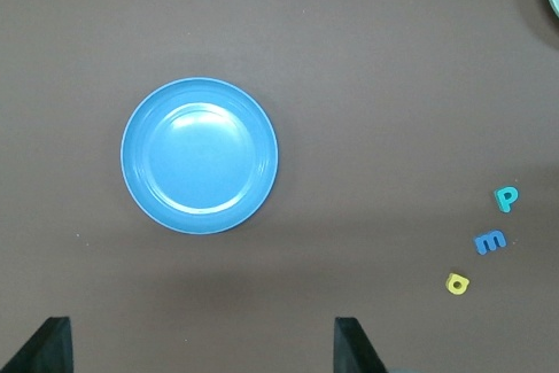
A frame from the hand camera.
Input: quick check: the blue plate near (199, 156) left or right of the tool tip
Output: left
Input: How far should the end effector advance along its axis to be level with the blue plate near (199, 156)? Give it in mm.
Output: 417 mm
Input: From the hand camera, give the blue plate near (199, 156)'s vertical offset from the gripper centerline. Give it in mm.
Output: 29 mm up
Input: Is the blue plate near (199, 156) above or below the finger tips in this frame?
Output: above
